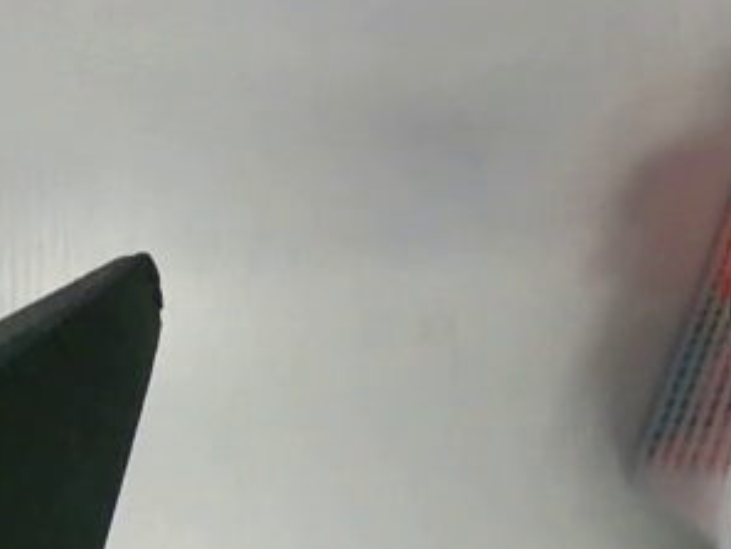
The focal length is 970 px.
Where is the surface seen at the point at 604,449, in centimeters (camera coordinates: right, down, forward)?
(14.2, 10.3, 58.0)

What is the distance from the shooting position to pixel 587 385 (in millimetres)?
571

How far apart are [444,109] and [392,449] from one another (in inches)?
6.97

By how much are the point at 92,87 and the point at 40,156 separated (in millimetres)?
36

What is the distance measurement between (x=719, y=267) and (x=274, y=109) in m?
0.319

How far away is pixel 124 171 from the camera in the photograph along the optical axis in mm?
422

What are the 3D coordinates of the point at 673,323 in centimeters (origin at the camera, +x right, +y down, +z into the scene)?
(19.6, 3.1, 61.0)

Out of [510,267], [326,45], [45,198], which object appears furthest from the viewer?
[510,267]

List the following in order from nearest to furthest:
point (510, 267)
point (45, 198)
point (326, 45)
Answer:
point (45, 198) → point (326, 45) → point (510, 267)

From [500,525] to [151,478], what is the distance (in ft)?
0.658

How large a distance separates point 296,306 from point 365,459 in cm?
8.5

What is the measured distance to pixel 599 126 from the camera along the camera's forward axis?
1.873 ft

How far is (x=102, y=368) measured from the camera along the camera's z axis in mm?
130

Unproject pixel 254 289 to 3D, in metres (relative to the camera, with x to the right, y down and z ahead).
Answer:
(-0.051, 0.006, 0.455)

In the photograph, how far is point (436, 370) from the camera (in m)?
0.511

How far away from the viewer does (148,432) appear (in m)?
0.432

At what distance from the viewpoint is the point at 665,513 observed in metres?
0.611

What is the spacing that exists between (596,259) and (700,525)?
0.158m

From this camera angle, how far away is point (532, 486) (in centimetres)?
54.9

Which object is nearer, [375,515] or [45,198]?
[45,198]

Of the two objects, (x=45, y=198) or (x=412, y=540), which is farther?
(x=412, y=540)

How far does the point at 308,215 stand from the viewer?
0.469 meters

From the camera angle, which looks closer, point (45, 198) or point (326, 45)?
point (45, 198)
